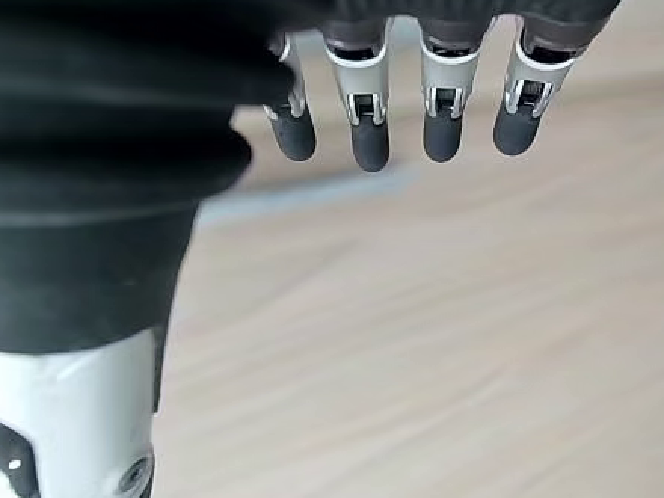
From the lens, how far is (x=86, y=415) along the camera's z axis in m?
0.07

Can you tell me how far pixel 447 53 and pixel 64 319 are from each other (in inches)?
5.05

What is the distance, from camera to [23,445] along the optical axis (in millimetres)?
71

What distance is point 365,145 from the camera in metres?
0.24

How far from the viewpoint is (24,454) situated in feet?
0.24

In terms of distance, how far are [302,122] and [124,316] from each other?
0.534 ft

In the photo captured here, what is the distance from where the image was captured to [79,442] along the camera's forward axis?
0.251 ft

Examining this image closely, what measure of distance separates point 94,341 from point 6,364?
0.037ft

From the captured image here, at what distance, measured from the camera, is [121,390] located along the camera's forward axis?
0.07m

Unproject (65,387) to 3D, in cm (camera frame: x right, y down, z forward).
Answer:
(-3.8, 2.0, 6.9)

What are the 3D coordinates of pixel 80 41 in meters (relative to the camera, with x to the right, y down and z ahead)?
(-0.021, -0.018, 0.041)

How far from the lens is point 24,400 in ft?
0.22

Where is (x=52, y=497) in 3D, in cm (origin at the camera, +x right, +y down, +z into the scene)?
(-4.7, 4.2, 8.1)

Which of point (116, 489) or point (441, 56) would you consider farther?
point (441, 56)

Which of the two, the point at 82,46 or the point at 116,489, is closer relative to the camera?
the point at 82,46

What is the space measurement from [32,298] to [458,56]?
0.441ft

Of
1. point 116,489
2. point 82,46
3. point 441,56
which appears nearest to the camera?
point 82,46

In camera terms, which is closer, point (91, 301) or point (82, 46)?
point (82, 46)

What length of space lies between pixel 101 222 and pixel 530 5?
7.7 cm

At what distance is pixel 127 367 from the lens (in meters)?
0.07

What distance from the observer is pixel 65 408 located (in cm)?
7.1

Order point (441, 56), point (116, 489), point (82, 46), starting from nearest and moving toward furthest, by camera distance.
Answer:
point (82, 46), point (116, 489), point (441, 56)

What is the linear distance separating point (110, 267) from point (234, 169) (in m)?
0.02
